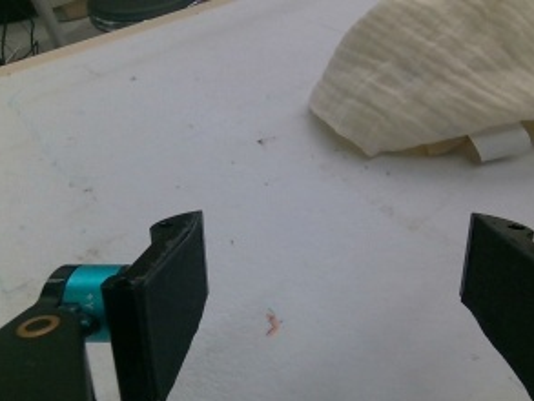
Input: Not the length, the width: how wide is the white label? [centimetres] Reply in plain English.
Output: 1.8 cm, roughly.
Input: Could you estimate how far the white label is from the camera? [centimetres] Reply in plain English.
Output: 24.5 cm from the camera.
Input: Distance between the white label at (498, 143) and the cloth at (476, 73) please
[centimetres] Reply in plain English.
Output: Best guess: 4.4 cm.
